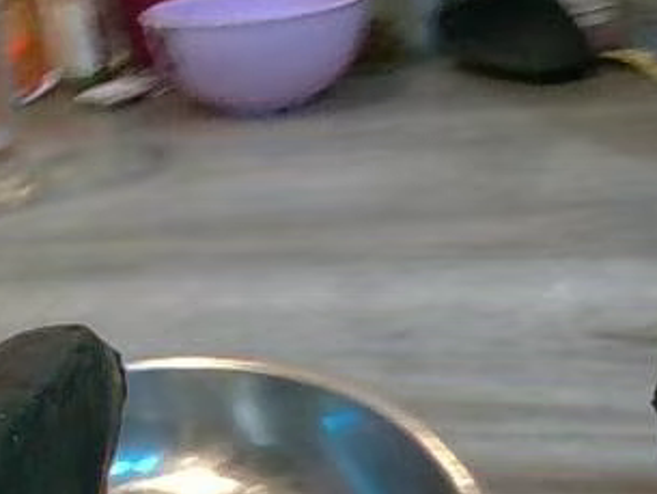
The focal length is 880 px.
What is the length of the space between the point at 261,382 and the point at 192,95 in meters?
0.44

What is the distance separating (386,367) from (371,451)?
83mm

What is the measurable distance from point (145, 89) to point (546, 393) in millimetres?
461

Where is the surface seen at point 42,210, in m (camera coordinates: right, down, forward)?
(-0.143, -0.018, 0.438)

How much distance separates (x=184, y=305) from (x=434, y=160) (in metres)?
0.18

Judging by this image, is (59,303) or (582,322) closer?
(582,322)

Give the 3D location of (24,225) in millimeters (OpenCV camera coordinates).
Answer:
(-145, -10, 421)

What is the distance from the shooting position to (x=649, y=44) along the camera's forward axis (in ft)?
1.93

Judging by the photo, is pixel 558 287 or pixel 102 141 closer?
pixel 558 287

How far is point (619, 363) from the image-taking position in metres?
0.26

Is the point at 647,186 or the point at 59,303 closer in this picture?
the point at 59,303

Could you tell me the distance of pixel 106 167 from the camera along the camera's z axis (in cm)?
49.6

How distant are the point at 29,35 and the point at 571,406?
1.863 feet

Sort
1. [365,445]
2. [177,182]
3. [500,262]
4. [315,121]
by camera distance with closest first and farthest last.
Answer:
[365,445] → [500,262] → [177,182] → [315,121]

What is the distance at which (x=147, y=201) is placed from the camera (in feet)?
1.42

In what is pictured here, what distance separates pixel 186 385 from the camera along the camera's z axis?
0.21 metres

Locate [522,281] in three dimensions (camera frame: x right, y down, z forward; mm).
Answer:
(70, 13, 314)

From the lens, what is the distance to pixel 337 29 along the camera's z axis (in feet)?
1.76

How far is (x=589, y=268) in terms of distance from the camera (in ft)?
1.04

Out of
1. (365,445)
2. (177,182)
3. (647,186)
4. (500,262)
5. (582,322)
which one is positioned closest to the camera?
(365,445)

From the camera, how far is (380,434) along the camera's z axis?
18.6 centimetres

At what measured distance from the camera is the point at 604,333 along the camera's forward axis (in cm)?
27.5

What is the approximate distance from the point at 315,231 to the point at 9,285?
12.8cm
